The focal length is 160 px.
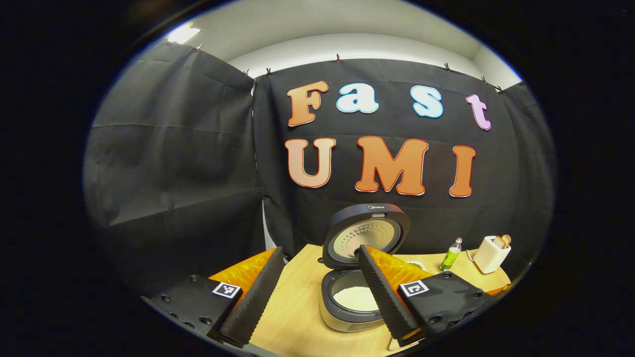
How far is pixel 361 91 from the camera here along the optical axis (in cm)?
71.2

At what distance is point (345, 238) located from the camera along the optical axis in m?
0.359

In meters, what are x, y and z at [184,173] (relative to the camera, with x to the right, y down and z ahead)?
(-0.592, -0.036, 0.513)

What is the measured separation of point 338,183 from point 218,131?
0.730 metres

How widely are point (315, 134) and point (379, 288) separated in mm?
833

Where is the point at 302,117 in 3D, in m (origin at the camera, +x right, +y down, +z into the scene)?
(-0.094, -0.412, 0.841)

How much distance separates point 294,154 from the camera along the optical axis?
89.1 cm

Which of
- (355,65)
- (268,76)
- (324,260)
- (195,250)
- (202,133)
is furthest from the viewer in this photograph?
(268,76)

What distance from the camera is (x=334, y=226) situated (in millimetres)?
323

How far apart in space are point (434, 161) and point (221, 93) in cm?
124.6

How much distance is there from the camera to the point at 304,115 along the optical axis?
0.835 meters

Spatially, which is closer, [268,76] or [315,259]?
[315,259]

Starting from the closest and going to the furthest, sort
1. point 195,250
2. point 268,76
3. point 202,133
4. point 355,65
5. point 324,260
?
point 324,260 → point 195,250 → point 202,133 → point 355,65 → point 268,76

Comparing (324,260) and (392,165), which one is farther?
(392,165)

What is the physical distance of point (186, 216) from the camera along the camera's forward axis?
1.637ft

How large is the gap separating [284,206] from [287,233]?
9.41 inches

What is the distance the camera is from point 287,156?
91.6cm

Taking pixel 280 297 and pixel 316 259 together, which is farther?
pixel 316 259

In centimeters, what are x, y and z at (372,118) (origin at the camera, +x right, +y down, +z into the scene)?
(27.3, -35.7, 71.2)

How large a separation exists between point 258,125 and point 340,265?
39.61 inches

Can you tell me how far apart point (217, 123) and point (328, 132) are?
0.619 meters

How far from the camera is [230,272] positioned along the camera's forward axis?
0.285 ft

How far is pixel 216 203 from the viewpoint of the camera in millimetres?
675
